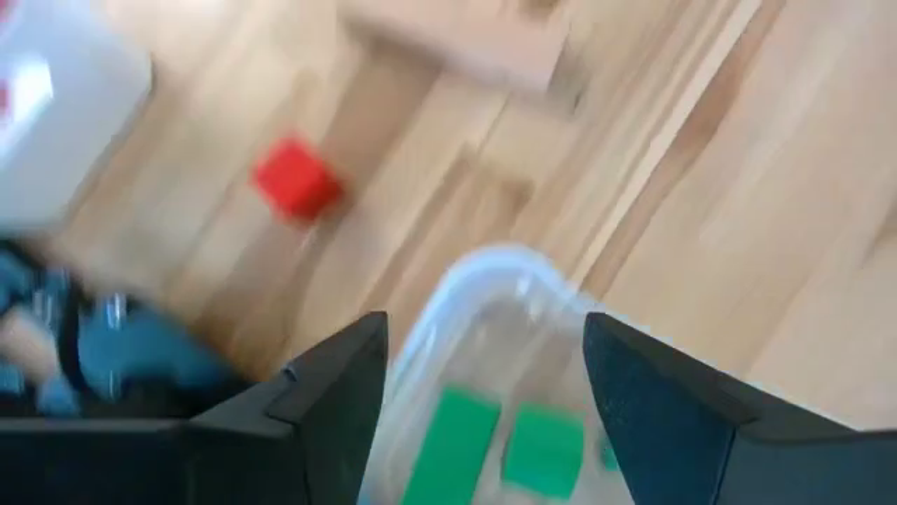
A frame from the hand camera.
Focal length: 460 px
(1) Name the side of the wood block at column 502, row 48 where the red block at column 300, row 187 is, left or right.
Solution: Left.
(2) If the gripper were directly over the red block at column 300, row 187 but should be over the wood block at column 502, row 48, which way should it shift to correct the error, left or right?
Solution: Right.
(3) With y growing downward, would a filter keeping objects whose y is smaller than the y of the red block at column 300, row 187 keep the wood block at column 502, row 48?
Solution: Yes.
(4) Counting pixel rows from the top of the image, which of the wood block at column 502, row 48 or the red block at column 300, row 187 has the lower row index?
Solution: The wood block.
